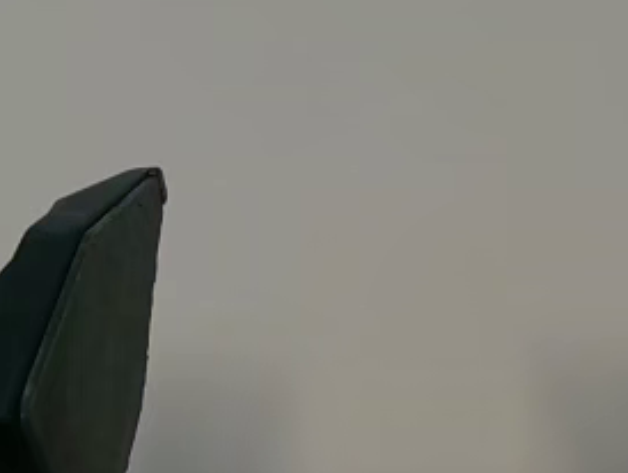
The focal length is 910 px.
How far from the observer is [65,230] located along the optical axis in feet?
0.319

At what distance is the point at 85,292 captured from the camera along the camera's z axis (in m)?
0.094

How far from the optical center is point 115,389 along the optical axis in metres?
0.103

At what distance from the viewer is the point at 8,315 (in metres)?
0.087

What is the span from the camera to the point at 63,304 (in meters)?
0.088

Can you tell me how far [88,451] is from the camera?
0.301 feet

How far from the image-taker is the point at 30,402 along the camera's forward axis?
0.079 meters
